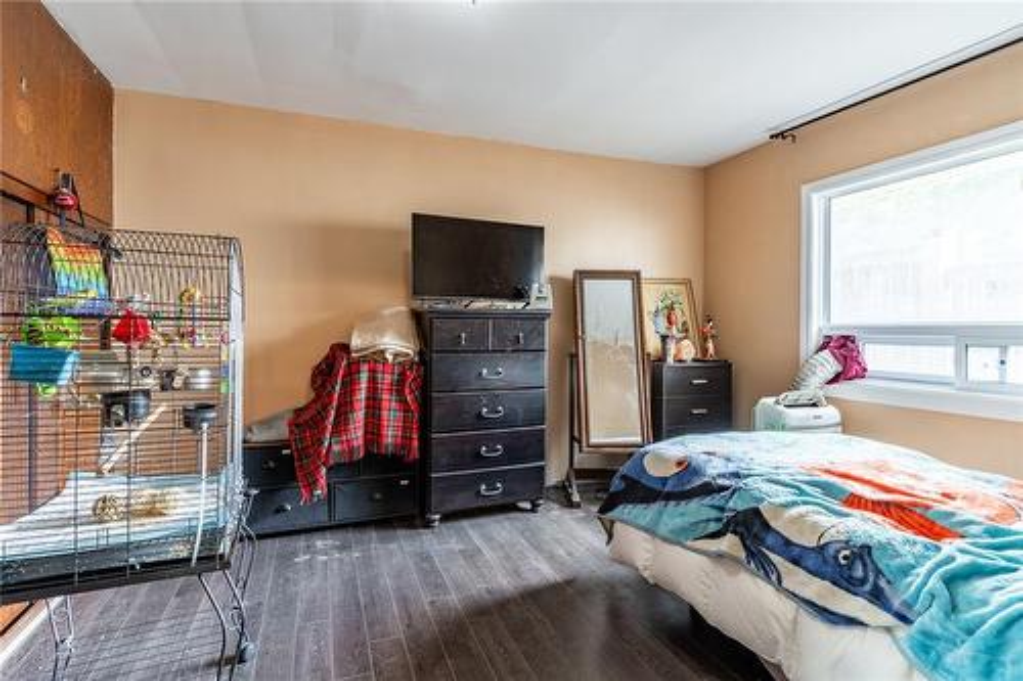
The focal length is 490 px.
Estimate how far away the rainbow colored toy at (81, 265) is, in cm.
182.2
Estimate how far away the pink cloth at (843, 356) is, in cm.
295.5
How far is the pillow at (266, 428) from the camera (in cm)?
277.1
